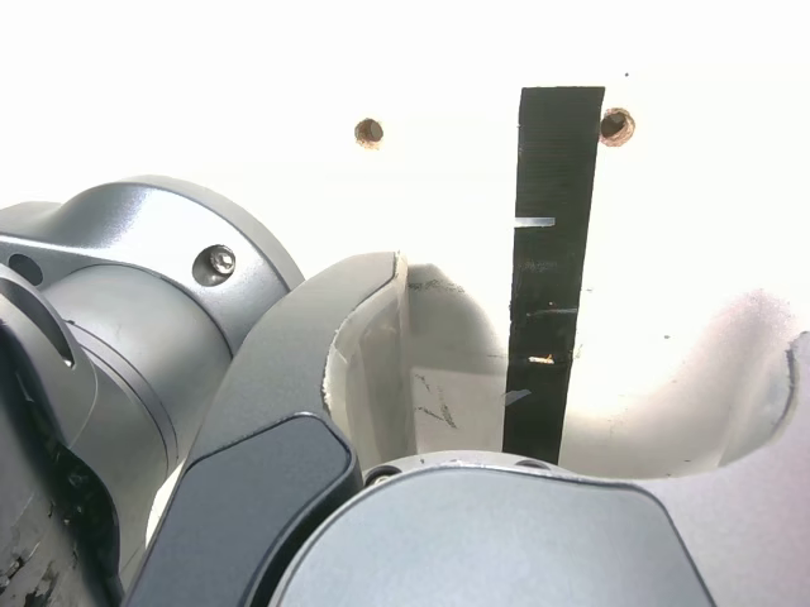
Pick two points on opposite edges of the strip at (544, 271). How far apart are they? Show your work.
True size: about 2.0 cm
Edge pixels: (513, 268), (581, 276)
Size in the image = sqrt((581 - 513)^2 + (276 - 268)^2) = 68 px
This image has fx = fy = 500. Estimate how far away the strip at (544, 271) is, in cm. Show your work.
Depth = focal length * true size / size in the image = 500 * 2.0 / 68 = 14.7 cm
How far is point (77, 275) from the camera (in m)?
0.15
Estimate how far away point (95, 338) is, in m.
0.13
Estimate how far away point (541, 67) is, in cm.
12.3
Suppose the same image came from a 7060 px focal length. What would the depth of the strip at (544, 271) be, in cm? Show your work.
Depth = focal length * true size / size in the image = 7060 * 2.0 / 68 = 207.6 cm
